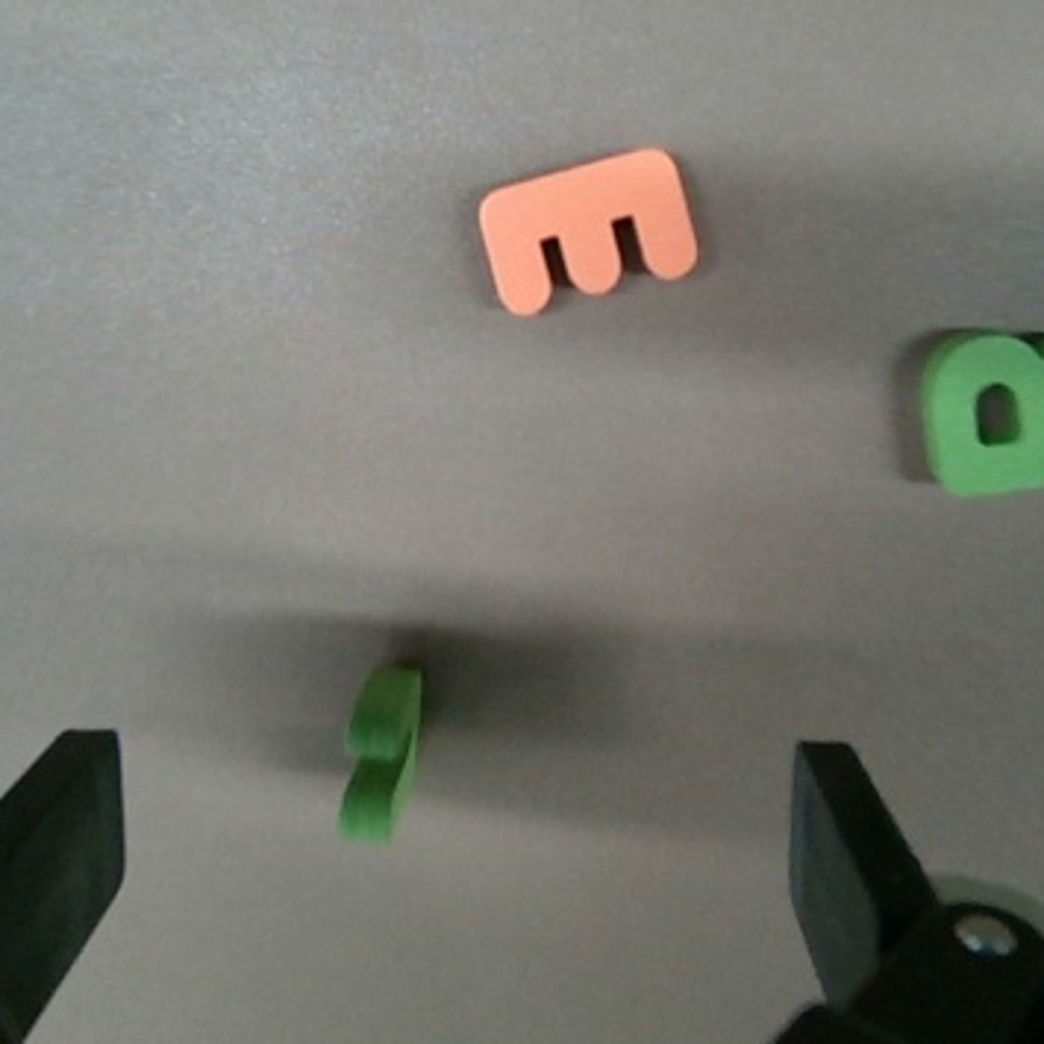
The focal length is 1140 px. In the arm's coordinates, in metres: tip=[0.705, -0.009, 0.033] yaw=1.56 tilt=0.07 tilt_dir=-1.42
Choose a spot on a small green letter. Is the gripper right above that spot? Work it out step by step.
Small green letter: at (377, 754)
Where the gripper would land: (484, 704)
Error right in the image: about -0.014 m
Error up in the image: about 0.001 m
Image right, in the arm's axes = (cos(yaw), sin(yaw)) = (cos(1.56), sin(1.56)) = (0.011, 1.000)
Image up, in the arm's axes = (-sin(yaw), cos(yaw)) = (-1.000, 0.011)
Move = error right * image right + error up * image up = -0.014 * (0.011, 1.000) + 0.001 * (-1.000, 0.011) = (-0.001, -0.014) m
Target = tip + move = (0.705, -0.009) + (-0.001, -0.014) = (0.704, -0.023) m
Length of the move = sqrt((-0.001)^2 + (-0.014)^2) = 0.014 m
Lined up (within 0.02 m)? 0.014 < 0.02, so yes
